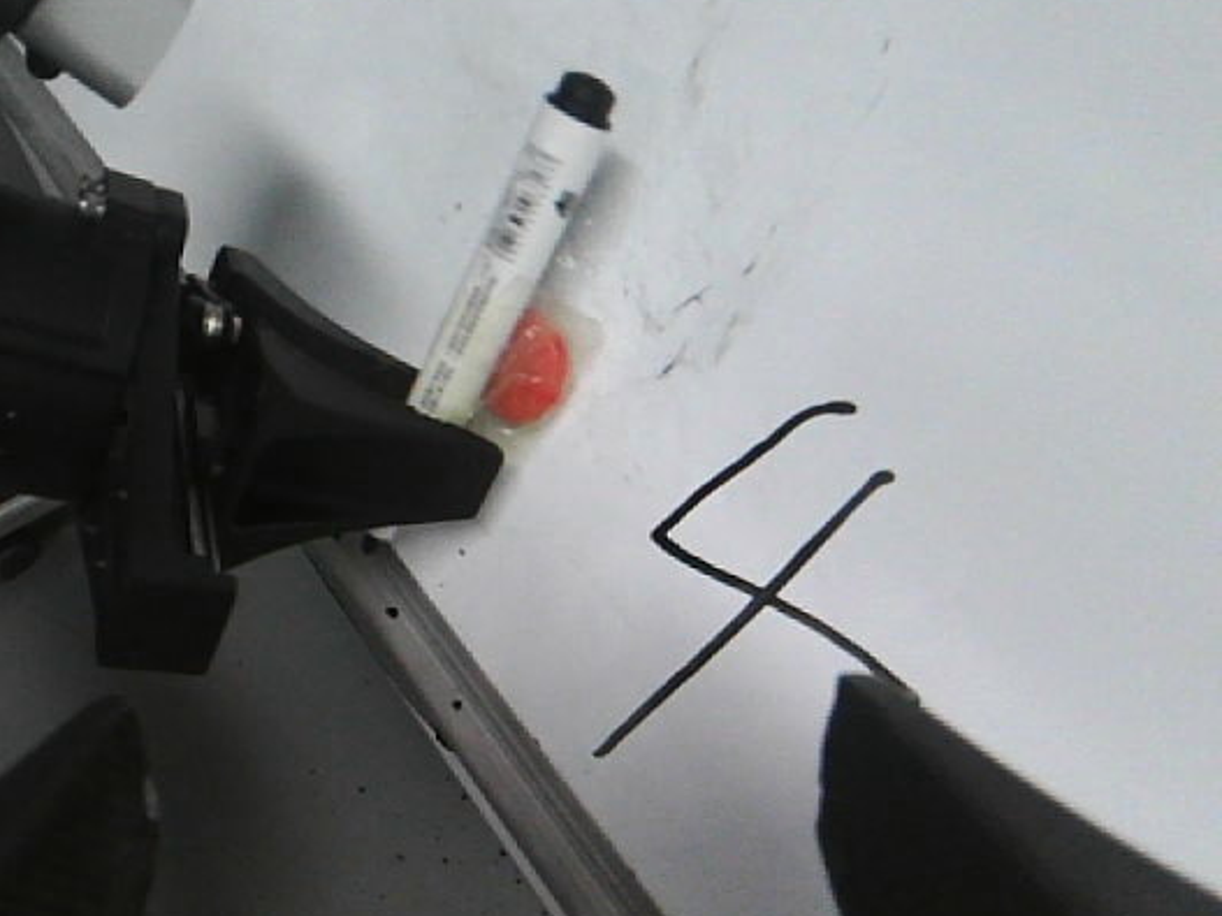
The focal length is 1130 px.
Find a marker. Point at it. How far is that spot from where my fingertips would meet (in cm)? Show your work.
Where the fingertips would meet: at (495, 768), depth ≈ 11.7 cm
Marker: at (550, 177), depth ≈ 25.7 cm
Ahead = object depth - fingertip depth = 25.7 - 11.7 = 14.0 cm
Right of the fingertips ≈ 1.3 cm
Down from the fingertips ≈ -9.6 cm
Distance = √(ahead² + right² + down²) = √(14.0² + 1.3² + (-9.6)²) = 17.0 cm
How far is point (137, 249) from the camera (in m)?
0.229
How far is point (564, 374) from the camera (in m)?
0.277
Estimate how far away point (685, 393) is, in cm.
25.7
